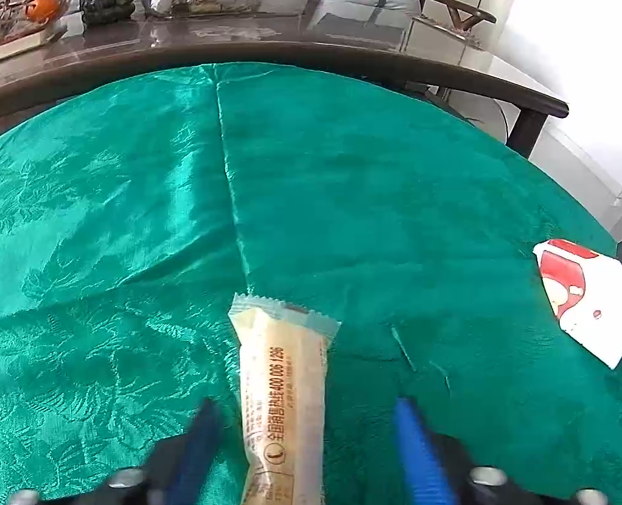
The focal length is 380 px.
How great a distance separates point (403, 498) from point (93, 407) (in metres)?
0.117

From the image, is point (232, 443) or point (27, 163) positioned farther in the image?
point (27, 163)

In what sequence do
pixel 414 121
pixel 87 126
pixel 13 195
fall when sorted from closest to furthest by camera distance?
pixel 13 195 < pixel 87 126 < pixel 414 121

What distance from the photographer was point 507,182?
29.6 centimetres

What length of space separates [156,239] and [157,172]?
0.066 meters

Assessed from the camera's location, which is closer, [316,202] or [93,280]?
[93,280]

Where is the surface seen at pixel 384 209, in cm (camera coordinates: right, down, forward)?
(4.5, -2.7, 22.5)

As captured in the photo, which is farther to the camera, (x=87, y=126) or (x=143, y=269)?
(x=87, y=126)

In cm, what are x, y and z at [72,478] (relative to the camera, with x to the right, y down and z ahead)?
(-8.4, 7.3, 9.1)

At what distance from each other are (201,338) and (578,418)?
184 mm

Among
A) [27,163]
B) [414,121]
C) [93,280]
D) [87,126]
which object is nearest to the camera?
[93,280]

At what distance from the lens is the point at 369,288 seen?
0.576 ft

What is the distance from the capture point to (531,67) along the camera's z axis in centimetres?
211.7

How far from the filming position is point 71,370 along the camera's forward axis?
0.120 m

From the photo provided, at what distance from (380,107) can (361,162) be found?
0.127 metres

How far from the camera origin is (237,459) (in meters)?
0.108

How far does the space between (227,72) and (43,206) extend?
0.799 feet

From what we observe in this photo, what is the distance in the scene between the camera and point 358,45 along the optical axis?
44.8 centimetres

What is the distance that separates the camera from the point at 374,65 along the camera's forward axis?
449 mm

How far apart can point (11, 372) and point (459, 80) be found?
0.616 meters

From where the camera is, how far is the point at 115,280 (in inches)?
6.08

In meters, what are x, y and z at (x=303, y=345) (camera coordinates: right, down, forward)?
(-0.002, 0.029, 0.116)

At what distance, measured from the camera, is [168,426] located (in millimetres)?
113
